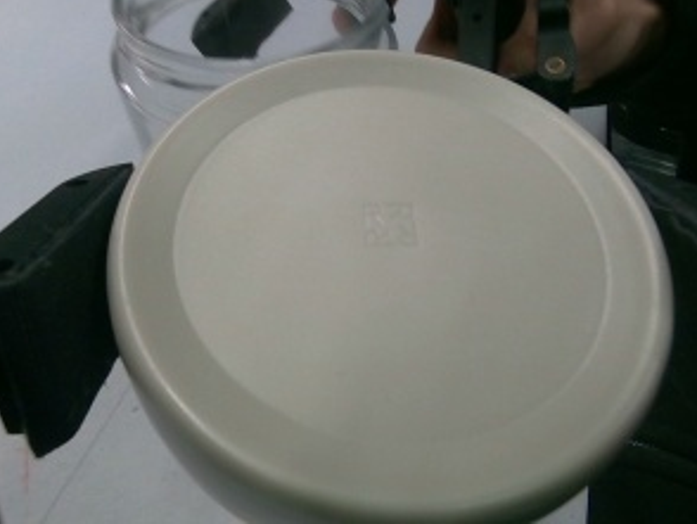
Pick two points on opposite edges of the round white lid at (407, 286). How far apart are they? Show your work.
Actual size: about 7.9 cm
Edge pixels: (110, 286), (669, 286)
Size in the image = 669 - 110 = 559 px
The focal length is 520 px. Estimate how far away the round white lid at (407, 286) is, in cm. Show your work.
Distance from the camera = focal length * actual size / size in the image = 520 * 7.9 / 559 = 7.3 cm
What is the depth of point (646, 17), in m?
0.225
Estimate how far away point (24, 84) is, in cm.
35.7
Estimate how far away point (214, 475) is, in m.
0.062
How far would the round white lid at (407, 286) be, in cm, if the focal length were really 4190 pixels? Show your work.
Distance from the camera = focal length * actual size / size in the image = 4190 * 7.9 / 559 = 59.2 cm
